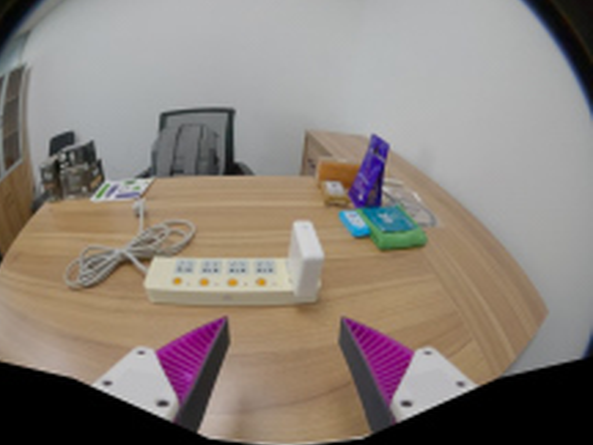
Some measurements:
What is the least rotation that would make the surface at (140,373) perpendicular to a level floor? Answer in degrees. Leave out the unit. 56
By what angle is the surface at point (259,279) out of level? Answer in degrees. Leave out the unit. 2
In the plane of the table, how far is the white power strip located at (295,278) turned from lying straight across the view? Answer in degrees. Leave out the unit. 6
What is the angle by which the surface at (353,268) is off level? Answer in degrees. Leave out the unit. 0
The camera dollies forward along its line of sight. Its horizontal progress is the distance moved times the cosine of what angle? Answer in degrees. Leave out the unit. 33
